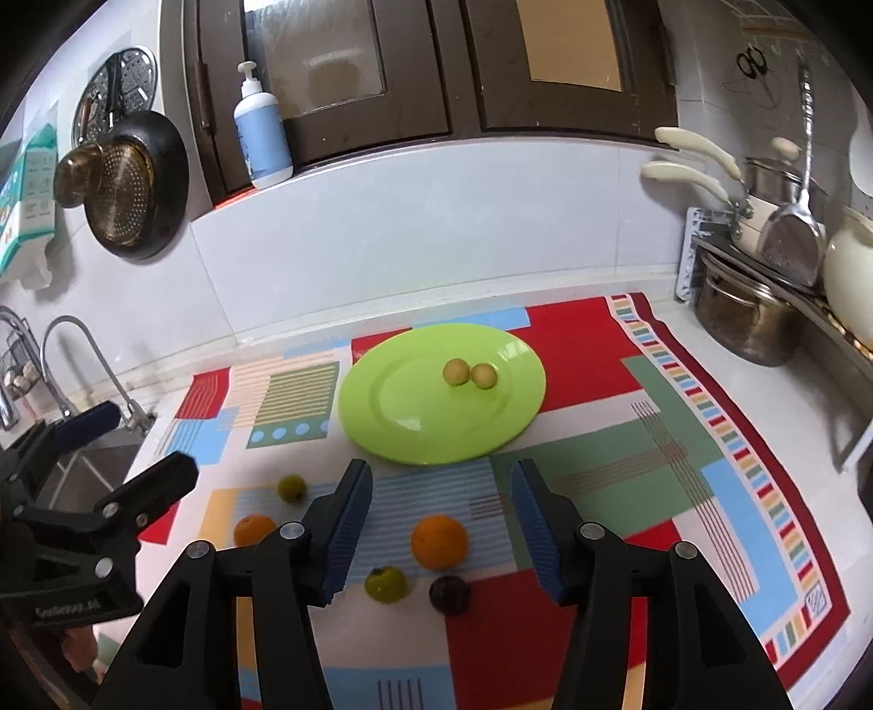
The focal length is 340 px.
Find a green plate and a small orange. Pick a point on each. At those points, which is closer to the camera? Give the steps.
Green plate: pixel (398, 408), depth ~ 34.6 cm
Small orange: pixel (437, 536), depth ~ 20.1 cm
Compare the depths: 20.1 < 34.6
Closer: small orange
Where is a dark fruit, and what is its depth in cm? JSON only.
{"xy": [450, 592], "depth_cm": 17.9}
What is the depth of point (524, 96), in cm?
33.1
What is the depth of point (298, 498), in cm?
26.2
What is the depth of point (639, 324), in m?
0.403
